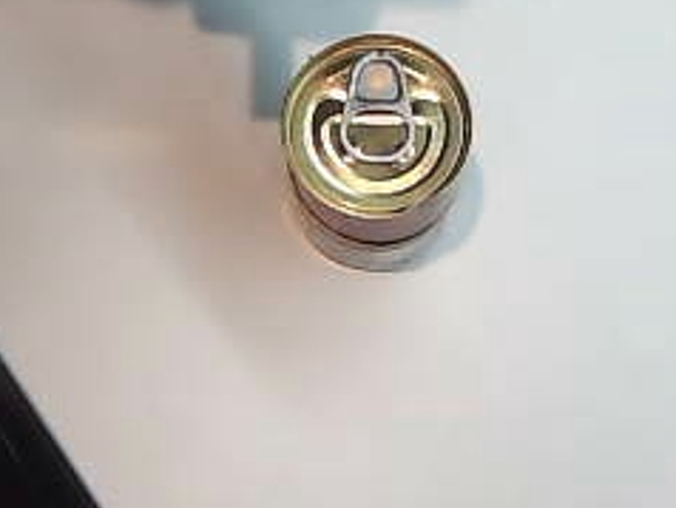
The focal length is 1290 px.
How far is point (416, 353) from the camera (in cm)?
41.5
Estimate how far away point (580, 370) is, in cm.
41.5
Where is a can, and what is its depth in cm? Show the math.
Position in the image: (376, 109)
Endpoints: (285, 151), (467, 151)
Span in the image = 467 - 285 = 182 px
True span ≈ 5.1 cm
Depth = focal length · true span / span in the image = 1290 · 5.1 / 182 = 36.1 cm
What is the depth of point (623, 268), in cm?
42.5
